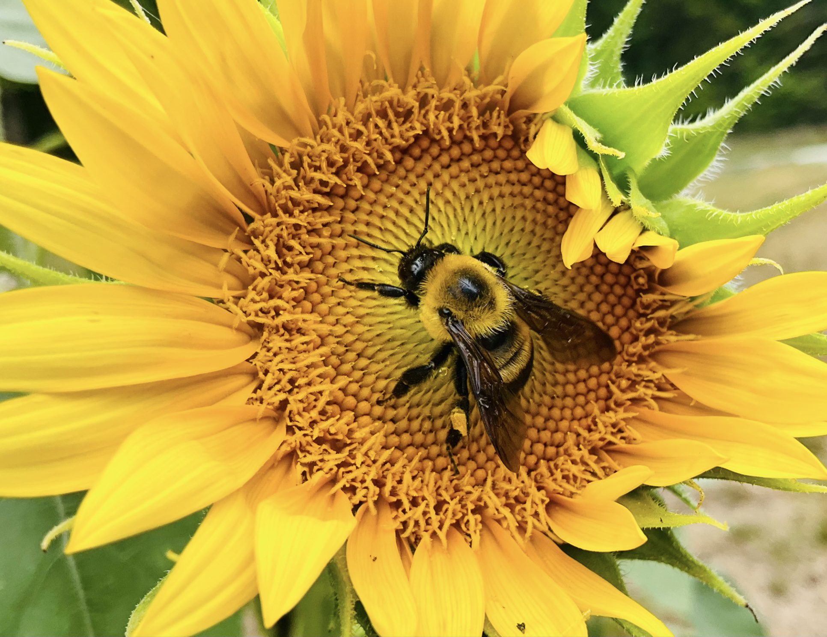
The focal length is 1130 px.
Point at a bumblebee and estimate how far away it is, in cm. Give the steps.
Position in the image: (484, 334)
Edges: (352, 235), (526, 381)
Size in pixels = sqrt((526 - 352)**2 + (381 - 235)**2) = 227 px
True size ~ 2.2 cm
Distance from the camera = focal length * true size / size in pixels = 1130 * 2.2 / 227 = 11.0 cm
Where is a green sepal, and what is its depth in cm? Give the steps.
Position in the image: (681, 560)
Edges: (646, 542), (747, 605)
Size in pixels = sqrt((747 - 646)**2 + (605 - 542)**2) = 119 px
True size ~ 1.1 cm
Distance from the camera = focal length * true size / size in pixels = 1130 * 1.1 / 119 = 10.4 cm
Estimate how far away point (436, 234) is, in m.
0.11
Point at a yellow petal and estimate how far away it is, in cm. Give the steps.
Position in the image: (174, 471)
Edges: (66, 548), (273, 418)
Size in pixels = sqrt((273 - 66)**2 + (548 - 418)**2) = 244 px
True size ~ 2.0 cm
Distance from the camera = focal length * true size / size in pixels = 1130 * 2.0 / 244 = 9.3 cm
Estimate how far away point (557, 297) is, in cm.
11.4
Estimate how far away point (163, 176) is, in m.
0.10
